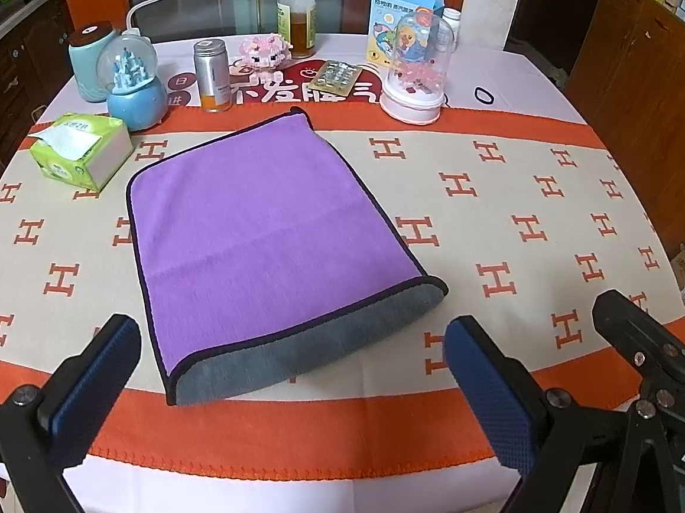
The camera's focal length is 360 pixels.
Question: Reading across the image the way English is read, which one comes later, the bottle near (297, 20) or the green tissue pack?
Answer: the bottle

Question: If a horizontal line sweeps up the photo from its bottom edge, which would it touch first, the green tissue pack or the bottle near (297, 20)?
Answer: the green tissue pack

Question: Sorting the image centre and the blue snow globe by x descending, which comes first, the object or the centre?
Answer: the centre

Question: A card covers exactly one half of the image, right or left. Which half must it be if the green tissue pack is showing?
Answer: right

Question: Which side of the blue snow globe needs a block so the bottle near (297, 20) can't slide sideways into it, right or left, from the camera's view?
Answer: right

